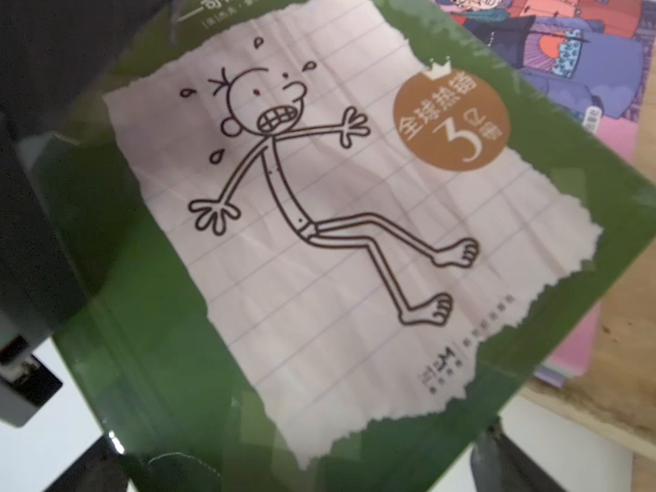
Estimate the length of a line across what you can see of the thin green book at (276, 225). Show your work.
Real size ≈ 15.1 cm
Edges: (104, 429), (451, 18)
Size in pixels = sqrt((451 - 104)^2 + (429 - 18)^2) = 538 px
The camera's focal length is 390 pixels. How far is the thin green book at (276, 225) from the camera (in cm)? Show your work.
Depth = focal length * real size / size in pixels = 390 * 15.1 / 538 = 10.9 cm
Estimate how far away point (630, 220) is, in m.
0.107
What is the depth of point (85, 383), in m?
0.091
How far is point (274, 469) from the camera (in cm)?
8.4
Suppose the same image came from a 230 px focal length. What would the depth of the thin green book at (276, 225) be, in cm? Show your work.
Depth = focal length * real size / size in pixels = 230 * 15.1 / 538 = 6.5 cm
